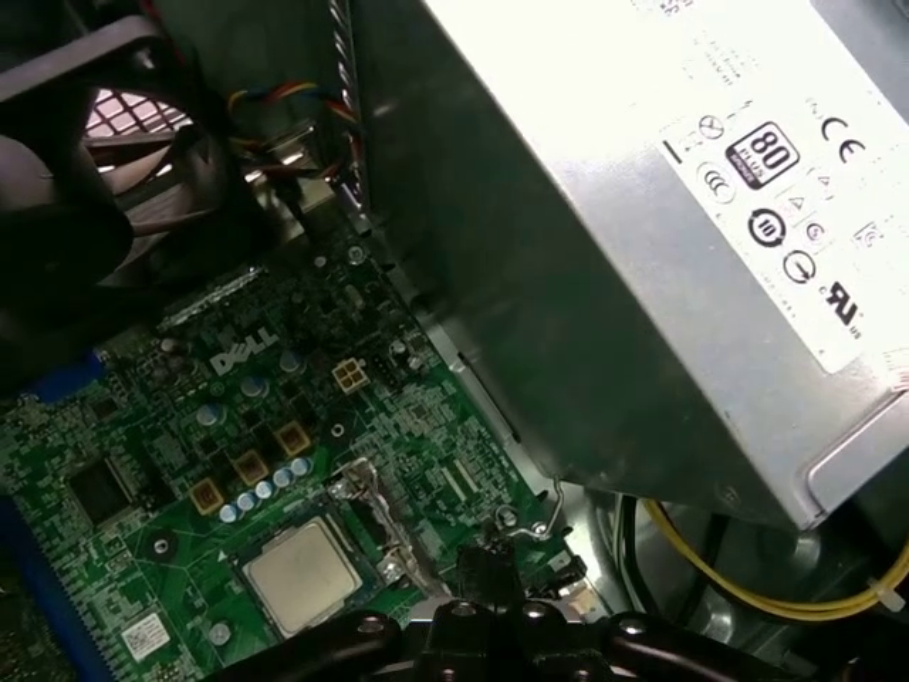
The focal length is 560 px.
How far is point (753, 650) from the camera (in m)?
0.226
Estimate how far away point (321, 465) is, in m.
0.214
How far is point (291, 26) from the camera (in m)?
0.145
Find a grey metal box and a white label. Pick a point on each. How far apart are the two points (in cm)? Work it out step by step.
Grey metal box: pixel (619, 333), depth ~ 10.0 cm
White label: pixel (147, 635), depth ~ 19.8 cm
Gap across the image ~ 17.5 cm
Depth gap = 19.8 - 10.0 = 9.8 cm
Distance = sqrt(gap across the image**2 + depth gap**2) = sqrt(17.5**2 + 9.8**2) = 20.1 cm
